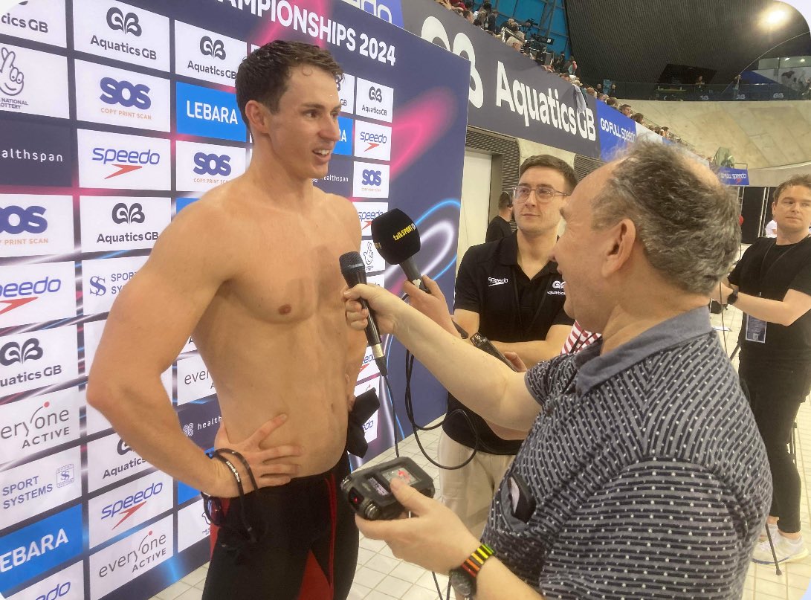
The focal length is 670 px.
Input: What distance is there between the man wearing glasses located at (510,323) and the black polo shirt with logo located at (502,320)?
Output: 0.02 meters
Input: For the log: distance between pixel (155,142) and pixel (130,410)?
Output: 0.86 meters
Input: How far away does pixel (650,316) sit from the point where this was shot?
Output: 0.91 meters
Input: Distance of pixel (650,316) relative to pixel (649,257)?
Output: 0.08 meters
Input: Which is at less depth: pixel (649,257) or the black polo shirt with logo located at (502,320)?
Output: pixel (649,257)
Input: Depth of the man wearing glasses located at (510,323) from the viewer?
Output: 1.77 meters
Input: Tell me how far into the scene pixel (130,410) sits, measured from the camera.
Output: 1.13 meters
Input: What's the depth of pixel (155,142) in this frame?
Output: 1.72 meters
